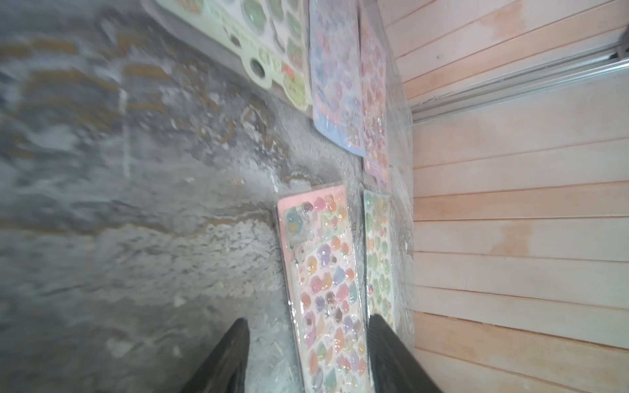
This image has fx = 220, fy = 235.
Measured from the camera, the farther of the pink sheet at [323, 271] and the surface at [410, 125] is the surface at [410, 125].
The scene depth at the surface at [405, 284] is three hundred sixty-seven millimetres.
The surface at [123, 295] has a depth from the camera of sixty-eight millimetres.
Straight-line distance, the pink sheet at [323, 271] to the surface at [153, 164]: one hundred twenty-three millimetres.
